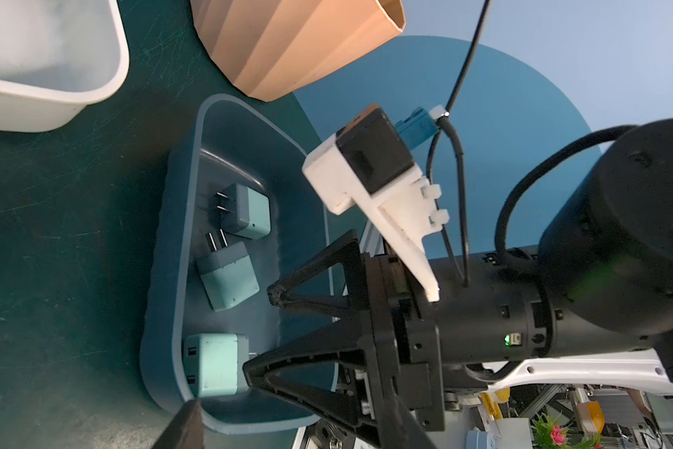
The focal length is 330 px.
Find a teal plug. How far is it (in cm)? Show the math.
Position in the image: (244, 207)
Edges: (223, 212), (269, 209)
Apparent size = sqrt((269 - 223)**2 + (212 - 209)**2) = 46 px
Real size ~ 4.6 cm
Distance from the camera = focal length * real size / apparent size = 330 * 4.6 / 46 = 33.0 cm
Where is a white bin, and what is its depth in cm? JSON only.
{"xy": [51, 31], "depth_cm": 23.9}
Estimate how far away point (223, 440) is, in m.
0.26
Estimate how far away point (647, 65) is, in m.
0.39
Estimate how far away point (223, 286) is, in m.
0.28
